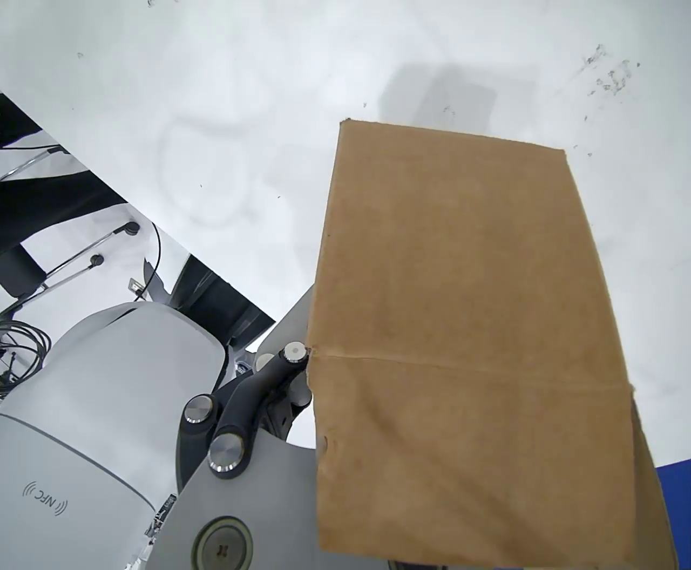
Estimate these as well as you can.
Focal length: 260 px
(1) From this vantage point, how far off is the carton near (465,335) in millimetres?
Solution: approx. 60mm
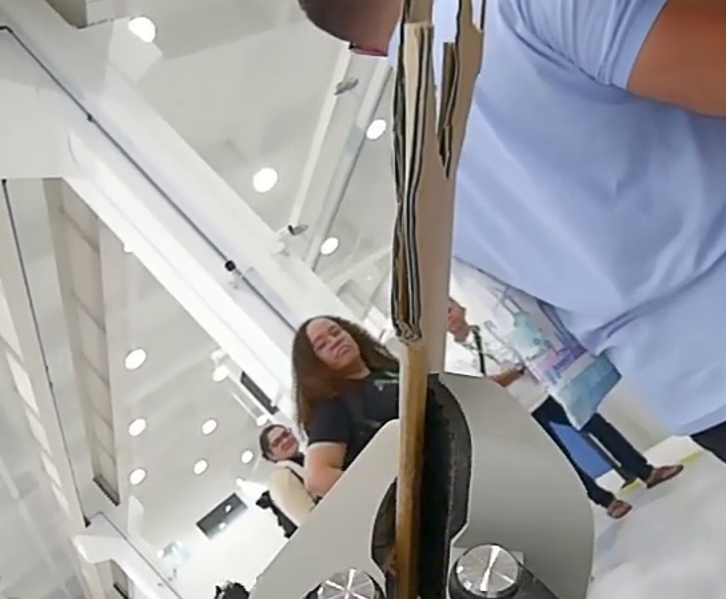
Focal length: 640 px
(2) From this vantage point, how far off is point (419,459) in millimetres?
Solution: approx. 112mm
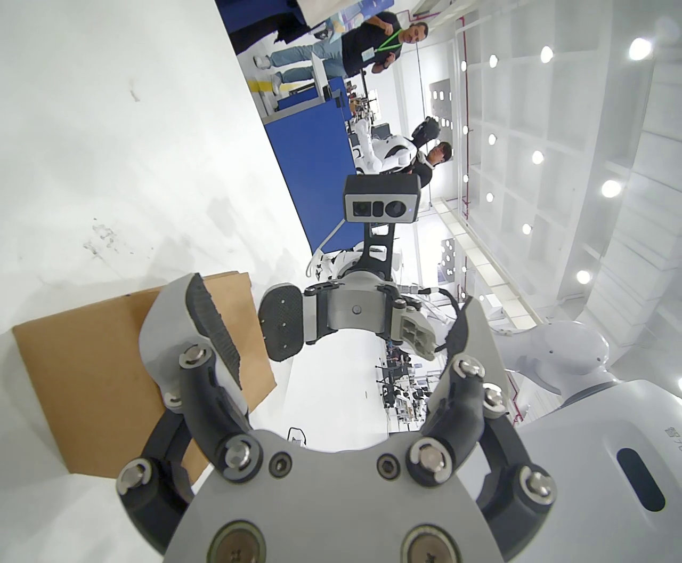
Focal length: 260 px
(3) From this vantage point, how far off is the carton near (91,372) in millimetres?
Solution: approx. 103mm
